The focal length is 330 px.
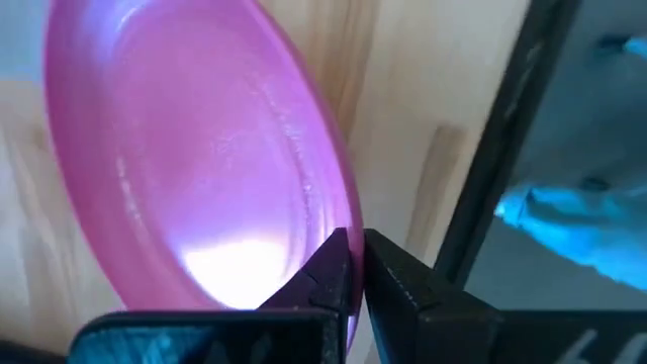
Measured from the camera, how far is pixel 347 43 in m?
0.157

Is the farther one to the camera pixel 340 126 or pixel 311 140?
pixel 340 126

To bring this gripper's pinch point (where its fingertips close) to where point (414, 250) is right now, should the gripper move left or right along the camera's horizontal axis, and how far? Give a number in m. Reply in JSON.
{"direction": "right", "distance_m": 0.041}

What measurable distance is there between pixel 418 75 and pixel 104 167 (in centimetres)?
16.4

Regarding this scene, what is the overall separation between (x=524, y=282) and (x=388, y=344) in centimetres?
15.4

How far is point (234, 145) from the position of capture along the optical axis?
5.27 inches

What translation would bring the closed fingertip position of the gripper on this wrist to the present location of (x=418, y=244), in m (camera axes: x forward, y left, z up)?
(0.077, -0.042, -0.014)

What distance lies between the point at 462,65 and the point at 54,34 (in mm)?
185

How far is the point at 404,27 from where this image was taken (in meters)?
0.151

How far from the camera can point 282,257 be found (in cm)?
13.3

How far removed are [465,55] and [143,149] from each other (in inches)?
6.26

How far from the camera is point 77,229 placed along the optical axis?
0.700 ft

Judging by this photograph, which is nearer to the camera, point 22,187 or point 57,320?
point 22,187

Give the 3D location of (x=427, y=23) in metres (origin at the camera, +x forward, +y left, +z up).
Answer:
(0.149, -0.046, 0.074)

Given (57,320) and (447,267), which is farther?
(57,320)

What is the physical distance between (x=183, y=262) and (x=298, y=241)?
7.0cm

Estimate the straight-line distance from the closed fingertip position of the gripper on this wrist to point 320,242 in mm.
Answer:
18

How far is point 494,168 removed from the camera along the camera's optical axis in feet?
0.549

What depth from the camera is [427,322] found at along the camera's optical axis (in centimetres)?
5.3

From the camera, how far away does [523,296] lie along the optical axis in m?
0.191

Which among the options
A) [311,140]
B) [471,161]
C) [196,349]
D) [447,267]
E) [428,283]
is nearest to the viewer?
[196,349]

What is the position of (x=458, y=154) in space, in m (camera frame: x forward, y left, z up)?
(0.167, -0.067, 0.016)

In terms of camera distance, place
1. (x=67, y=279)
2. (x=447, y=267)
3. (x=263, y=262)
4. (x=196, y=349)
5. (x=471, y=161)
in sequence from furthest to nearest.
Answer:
(x=67, y=279), (x=447, y=267), (x=471, y=161), (x=263, y=262), (x=196, y=349)

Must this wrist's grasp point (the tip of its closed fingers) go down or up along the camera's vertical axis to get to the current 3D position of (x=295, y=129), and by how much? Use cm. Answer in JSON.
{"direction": "up", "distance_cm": 3.9}

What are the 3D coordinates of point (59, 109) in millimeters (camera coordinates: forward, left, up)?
(157, 129, 37)

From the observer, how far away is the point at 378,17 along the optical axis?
151mm
